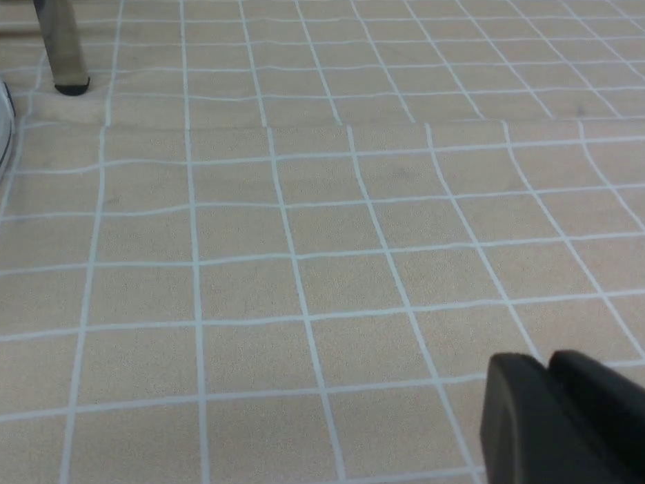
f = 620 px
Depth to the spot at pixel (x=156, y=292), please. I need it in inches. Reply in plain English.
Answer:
The range from the camera to the spot at pixel (x=156, y=292) is 11.1 inches.
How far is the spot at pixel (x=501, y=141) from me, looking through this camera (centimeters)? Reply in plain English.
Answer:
The spot at pixel (x=501, y=141) has a depth from the camera of 40.3 centimeters.
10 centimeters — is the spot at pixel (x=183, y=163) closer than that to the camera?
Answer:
No
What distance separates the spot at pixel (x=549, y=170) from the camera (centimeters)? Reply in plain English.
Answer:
Along the camera's viewing axis, the spot at pixel (x=549, y=170) is 38.3 centimeters out.
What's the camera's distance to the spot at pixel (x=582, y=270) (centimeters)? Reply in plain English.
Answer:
Measured from the camera, the spot at pixel (x=582, y=270) is 32.2 centimeters away.
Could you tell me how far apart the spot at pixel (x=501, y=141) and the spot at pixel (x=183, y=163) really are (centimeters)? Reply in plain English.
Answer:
Between the spot at pixel (x=501, y=141) and the spot at pixel (x=183, y=163), the distance is 19.8 centimeters.
